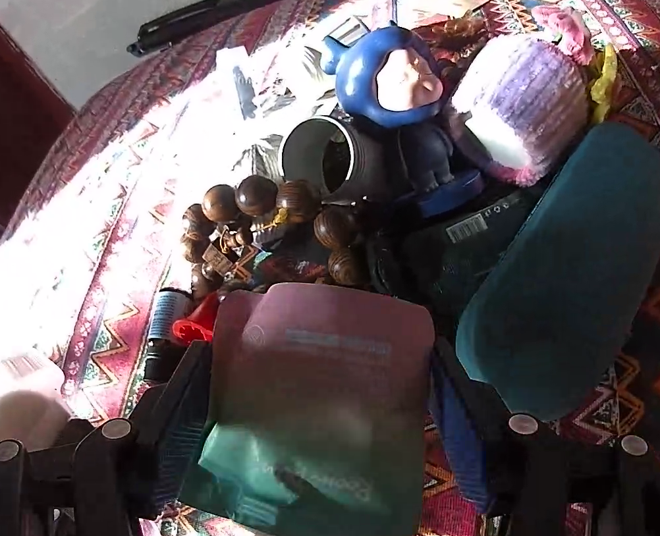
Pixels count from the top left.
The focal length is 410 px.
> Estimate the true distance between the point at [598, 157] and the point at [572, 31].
My estimate is 67 mm.
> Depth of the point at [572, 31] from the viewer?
153 mm or so.
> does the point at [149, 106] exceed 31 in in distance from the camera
no
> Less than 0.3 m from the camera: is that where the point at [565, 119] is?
yes
